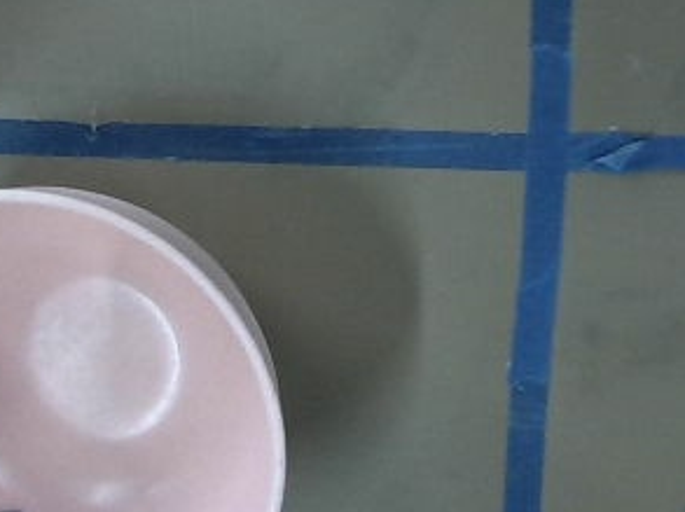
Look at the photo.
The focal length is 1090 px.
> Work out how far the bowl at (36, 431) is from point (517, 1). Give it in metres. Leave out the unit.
0.172
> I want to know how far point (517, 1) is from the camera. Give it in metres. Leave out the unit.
0.265
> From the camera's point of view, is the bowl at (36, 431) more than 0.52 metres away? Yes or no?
No
